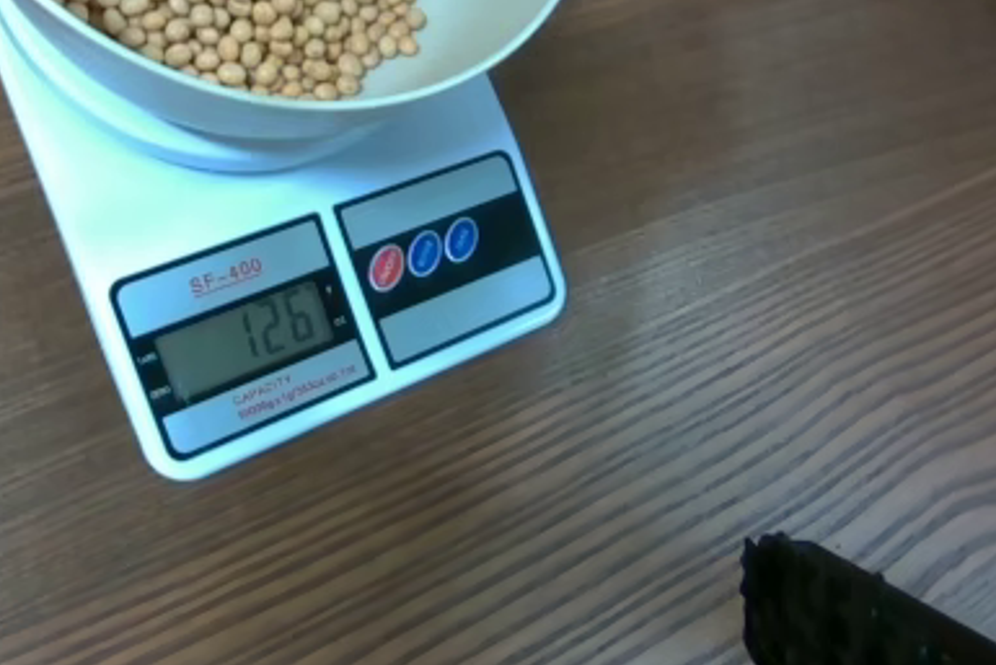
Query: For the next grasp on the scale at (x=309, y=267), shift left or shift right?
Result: Left for the scale at (x=309, y=267).
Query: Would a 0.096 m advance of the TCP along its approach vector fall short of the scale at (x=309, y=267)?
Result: yes
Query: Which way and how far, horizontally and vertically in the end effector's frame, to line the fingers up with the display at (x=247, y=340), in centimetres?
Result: Shift 3.9 cm left and 5.6 cm down.
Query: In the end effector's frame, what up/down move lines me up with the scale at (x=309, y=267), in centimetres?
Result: Move 4.0 cm down.
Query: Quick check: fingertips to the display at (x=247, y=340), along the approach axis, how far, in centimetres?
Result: Roughly 14.9 cm ahead of the tips.
